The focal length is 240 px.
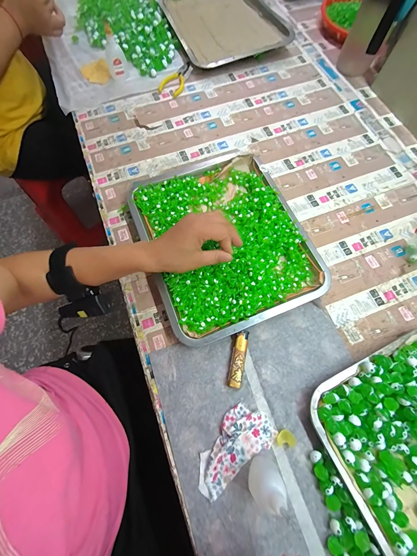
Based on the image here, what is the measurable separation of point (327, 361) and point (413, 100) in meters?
0.579

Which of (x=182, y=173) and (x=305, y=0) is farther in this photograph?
(x=305, y=0)

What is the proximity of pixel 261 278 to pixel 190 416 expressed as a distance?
0.720 ft

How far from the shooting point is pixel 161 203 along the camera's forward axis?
427 millimetres

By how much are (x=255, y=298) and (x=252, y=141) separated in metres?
0.348

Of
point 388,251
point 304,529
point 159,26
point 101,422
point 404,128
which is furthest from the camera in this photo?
point 159,26

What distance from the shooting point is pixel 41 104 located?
28.34 inches

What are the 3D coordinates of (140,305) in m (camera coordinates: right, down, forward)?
(-0.107, 0.043, 0.382)

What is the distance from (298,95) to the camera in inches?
21.89

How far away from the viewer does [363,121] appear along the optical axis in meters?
0.525

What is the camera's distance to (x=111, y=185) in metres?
0.465

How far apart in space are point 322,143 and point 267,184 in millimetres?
186

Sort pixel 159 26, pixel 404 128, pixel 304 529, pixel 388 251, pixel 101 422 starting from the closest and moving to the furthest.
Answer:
pixel 304 529, pixel 101 422, pixel 388 251, pixel 404 128, pixel 159 26

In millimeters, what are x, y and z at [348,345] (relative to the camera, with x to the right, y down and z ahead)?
(214, 103, 367)

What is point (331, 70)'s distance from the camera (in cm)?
58.5

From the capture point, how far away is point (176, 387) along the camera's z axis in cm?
34.0

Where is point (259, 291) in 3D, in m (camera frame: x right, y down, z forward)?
(0.079, 0.020, 0.371)

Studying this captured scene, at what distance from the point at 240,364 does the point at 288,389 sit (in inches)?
3.04

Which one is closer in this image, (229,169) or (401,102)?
(229,169)

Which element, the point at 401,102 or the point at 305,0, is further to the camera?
the point at 305,0

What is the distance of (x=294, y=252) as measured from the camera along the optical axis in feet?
1.306

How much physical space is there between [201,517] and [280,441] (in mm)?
130

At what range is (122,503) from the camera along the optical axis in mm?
341
